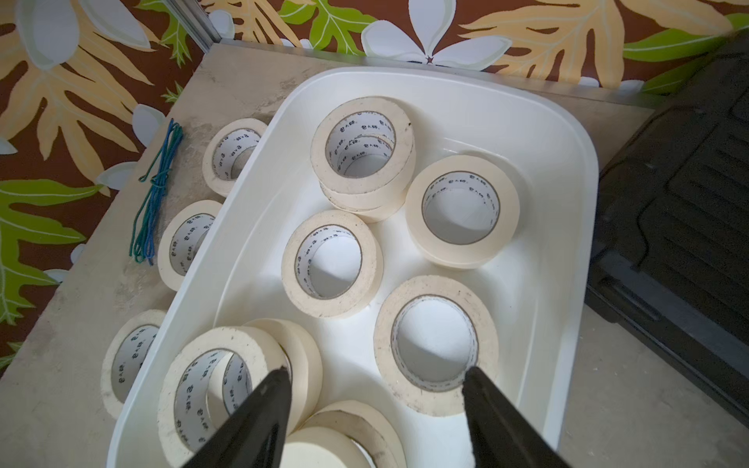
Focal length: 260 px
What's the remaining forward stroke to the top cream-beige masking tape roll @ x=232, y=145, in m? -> Roughly 0.352 meters.
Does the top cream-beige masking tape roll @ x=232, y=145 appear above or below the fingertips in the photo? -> Above.
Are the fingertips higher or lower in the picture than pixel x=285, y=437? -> Higher.
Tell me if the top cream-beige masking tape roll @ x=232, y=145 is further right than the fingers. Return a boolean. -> False
